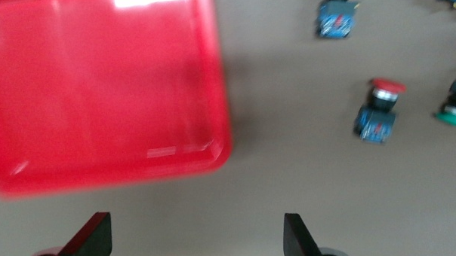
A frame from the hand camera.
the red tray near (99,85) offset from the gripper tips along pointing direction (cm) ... 21.5
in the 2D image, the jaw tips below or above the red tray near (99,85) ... below
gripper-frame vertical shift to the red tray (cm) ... up: 7.4
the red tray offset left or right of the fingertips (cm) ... left: 14.0
